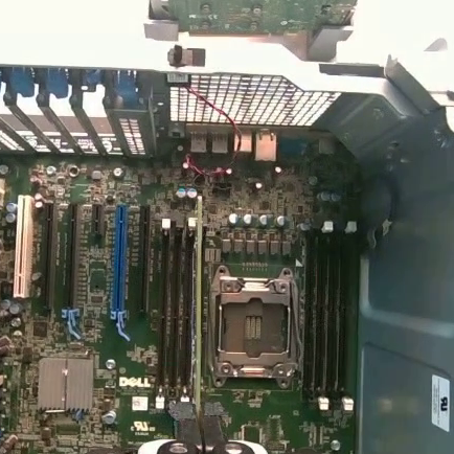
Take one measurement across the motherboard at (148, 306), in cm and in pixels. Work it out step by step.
Actual span ≈ 30.4 cm
Endpoints: (1, 310), (354, 301)
Apparent span = √((354 − 1)² + (310 − 301)²) = 353 px
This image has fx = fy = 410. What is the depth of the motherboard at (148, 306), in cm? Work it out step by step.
Distance = focal length × actual span / apparent span = 410 × 30.4 / 353 = 35.3 cm
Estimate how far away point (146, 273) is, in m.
0.352
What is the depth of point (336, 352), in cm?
35.6
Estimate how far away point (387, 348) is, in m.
0.311
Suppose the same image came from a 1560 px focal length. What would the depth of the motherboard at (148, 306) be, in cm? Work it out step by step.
Distance = focal length × actual span / apparent span = 1560 × 30.4 / 353 = 134.3 cm
